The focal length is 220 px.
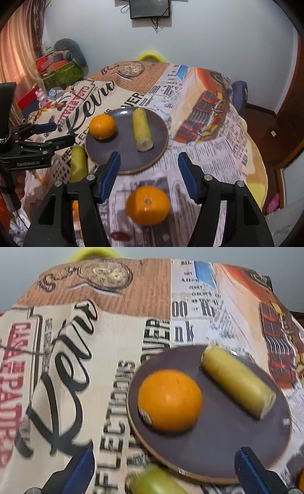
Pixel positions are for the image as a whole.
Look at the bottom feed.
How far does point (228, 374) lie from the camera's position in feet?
0.787

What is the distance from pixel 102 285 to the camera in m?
0.411

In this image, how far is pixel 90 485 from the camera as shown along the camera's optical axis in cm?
17.0

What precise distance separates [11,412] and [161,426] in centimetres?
17.6

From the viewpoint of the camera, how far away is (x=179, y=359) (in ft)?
0.915

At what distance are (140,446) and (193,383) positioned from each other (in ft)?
0.267

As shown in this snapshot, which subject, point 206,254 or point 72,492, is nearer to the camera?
point 72,492

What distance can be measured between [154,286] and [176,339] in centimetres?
17.5

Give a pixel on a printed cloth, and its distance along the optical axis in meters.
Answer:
[60,384], 0.240 meters

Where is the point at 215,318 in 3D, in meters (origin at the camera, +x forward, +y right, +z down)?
(0.379, 0.115, -0.097)

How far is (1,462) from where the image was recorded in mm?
176

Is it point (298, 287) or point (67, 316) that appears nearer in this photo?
point (67, 316)

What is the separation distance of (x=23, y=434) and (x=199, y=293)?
414 millimetres

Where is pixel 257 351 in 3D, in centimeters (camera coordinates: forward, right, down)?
(31.7, 16.9, -3.3)

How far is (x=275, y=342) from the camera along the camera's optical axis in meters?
0.340

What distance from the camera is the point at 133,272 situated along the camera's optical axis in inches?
18.79

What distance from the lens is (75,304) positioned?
1.160 ft

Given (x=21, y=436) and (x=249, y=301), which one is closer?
(x=21, y=436)

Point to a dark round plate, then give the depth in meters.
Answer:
[230,443], 0.203 meters
